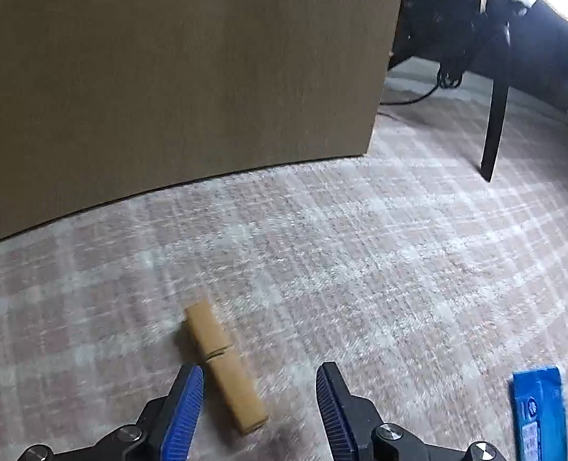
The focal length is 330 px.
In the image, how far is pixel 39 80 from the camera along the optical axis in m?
0.128

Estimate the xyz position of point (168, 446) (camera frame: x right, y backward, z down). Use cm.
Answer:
(-3.0, -6.8, 5.6)

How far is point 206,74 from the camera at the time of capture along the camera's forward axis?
17.6 centimetres

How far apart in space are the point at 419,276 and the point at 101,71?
0.691 ft

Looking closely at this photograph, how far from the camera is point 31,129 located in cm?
14.0

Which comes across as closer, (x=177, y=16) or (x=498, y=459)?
(x=498, y=459)

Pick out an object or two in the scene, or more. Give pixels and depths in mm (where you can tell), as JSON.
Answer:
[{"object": "blue packet", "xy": [540, 434]}, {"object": "big cardboard box", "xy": [107, 59], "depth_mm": 143}, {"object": "dark chair leg", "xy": [495, 128]}, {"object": "tan block-shaped stick", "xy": [224, 369]}]

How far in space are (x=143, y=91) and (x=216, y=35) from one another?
5.3cm

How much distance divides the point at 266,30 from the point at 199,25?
41mm

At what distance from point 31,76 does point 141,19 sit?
6.7 centimetres

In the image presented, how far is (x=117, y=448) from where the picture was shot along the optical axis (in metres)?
0.062

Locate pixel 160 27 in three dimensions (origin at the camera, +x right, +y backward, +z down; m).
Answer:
(-0.064, -0.145, -0.116)

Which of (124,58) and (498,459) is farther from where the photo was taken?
(124,58)

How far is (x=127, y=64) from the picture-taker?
15.1 cm

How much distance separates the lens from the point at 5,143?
0.441 feet

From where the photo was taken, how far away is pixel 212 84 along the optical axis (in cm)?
18.1

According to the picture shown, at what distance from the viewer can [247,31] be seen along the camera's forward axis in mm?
168
